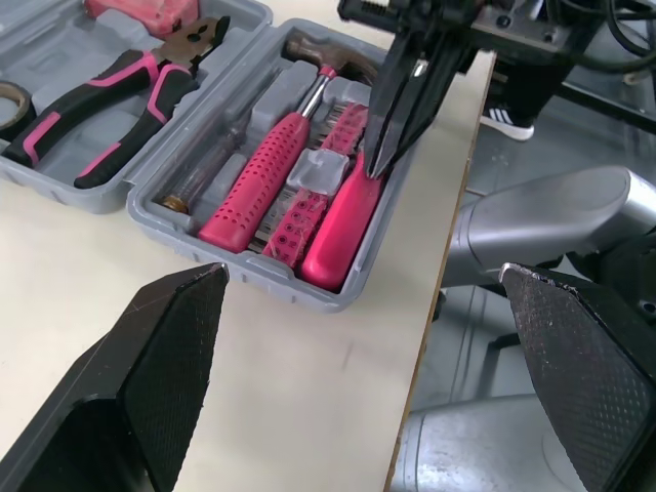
If you covered the left half of this photo with your hand, would most of the tape roll still be visible? no
Split the photo with one vertical cut so the tape roll and the ribbed pink handle land in different parts: is the ribbed pink handle in the right or left part? right
If the image centre were the origin and the x-axis pointed right, would the tool case at (x=53, y=48)'s x value be positive or negative? negative
